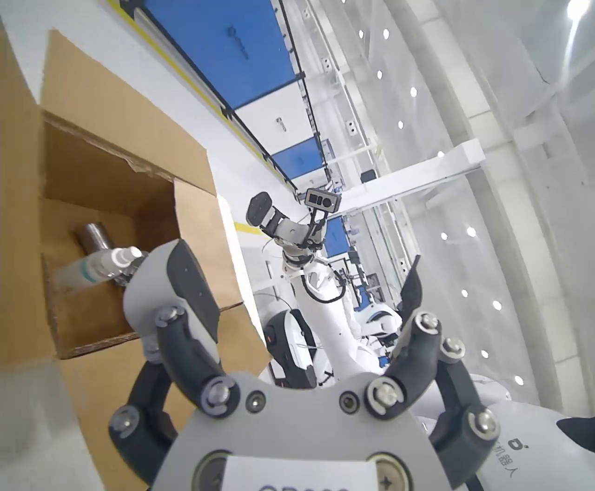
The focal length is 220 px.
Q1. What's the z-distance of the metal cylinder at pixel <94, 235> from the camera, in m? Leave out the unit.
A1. 0.33

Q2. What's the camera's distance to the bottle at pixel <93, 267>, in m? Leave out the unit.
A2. 0.27

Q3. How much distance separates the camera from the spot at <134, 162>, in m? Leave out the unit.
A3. 0.30

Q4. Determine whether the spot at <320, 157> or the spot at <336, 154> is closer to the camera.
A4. spot at <320, 157>

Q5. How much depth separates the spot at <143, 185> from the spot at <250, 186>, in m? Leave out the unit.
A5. 2.90

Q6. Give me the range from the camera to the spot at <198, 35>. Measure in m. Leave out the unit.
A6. 1.94

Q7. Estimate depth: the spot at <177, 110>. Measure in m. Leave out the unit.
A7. 1.92

